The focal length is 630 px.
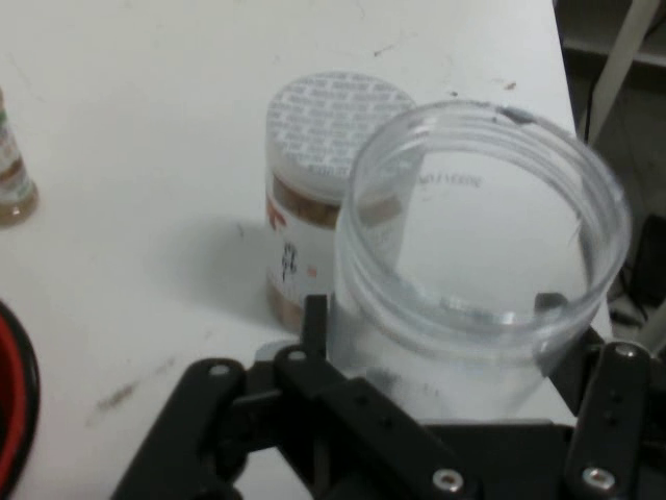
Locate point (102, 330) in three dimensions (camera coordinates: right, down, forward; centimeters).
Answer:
(-11.6, 4.1, 31.8)

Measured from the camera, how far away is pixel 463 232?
0.194m

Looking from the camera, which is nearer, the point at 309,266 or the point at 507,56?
the point at 309,266

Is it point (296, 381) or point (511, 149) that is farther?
point (511, 149)

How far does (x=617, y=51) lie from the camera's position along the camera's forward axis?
1083 millimetres

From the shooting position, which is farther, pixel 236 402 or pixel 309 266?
pixel 309 266

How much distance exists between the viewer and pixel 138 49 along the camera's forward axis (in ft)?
1.535

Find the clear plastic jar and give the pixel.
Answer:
[485, 281]

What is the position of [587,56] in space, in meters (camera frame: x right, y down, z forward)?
(0.573, -0.435, 1.435)

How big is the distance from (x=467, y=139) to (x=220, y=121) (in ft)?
0.904

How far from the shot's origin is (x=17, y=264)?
1.112ft

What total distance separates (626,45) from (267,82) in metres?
0.845

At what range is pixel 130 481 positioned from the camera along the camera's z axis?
0.328 ft

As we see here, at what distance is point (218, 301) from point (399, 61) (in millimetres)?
256

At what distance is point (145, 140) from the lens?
1.337 ft

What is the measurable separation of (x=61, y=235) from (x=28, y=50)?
183mm

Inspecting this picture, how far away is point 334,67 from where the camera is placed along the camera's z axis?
47.6cm

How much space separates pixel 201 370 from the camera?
137 millimetres
